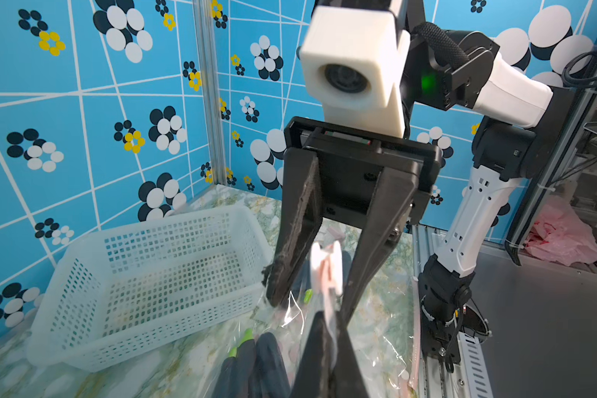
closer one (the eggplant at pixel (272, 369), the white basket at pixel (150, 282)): The eggplant
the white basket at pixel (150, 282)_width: 0.256 meters
